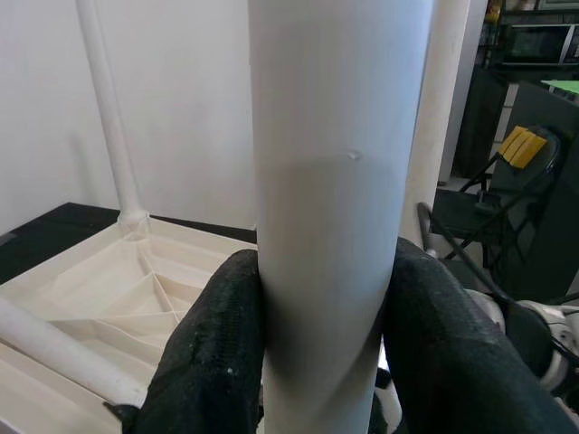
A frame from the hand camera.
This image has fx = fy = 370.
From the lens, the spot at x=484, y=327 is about 0.060 m away.
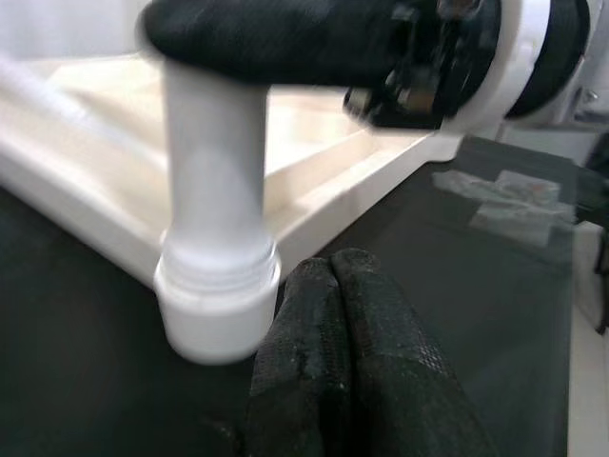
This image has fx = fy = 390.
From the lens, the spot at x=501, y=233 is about 0.304 m away.
